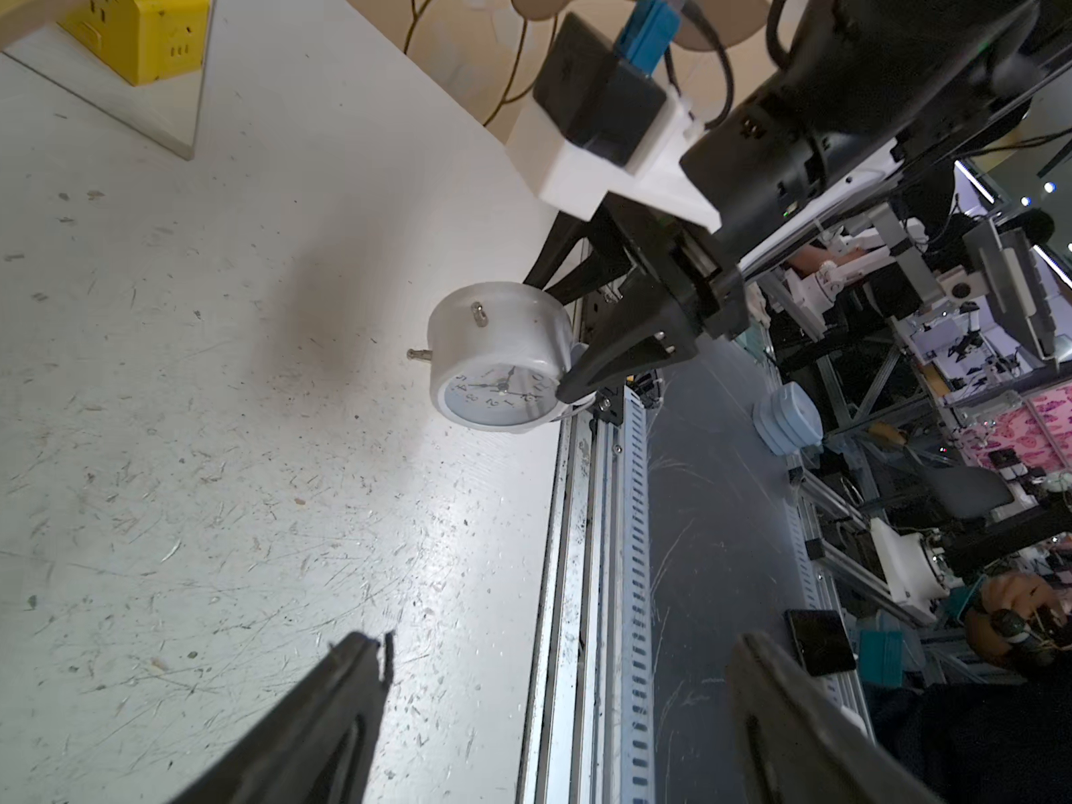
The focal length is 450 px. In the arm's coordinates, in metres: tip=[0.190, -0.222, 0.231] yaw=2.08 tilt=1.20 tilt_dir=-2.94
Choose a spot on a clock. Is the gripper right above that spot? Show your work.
Clock: at (499, 330)
Going straight down, the gripper lands at: (299, 710)
Error right in the picture ≈ 0.013 m
Error up in the picture ≈ 0.145 m
Picture right, in the arm's axes = (cos(yaw), sin(yaw)) = (cos(2.08), sin(2.08)) = (-0.487, 0.873)
Picture up, in the arm's axes = (-sin(yaw), cos(yaw)) = (-0.873, -0.487)
Move = error right * picture right + error up * picture up = 0.013 * (-0.487, 0.873) + 0.145 * (-0.873, -0.487) = (-0.133, -0.059) m
Target = tip + move = (0.190, -0.222) + (-0.133, -0.059) = (0.057, -0.281) m
Length of the move = sqrt((-0.133)^2 + (-0.059)^2) = 0.145 m
Lined up (within 0.02 m)? 0.145 >= 0.02, so no
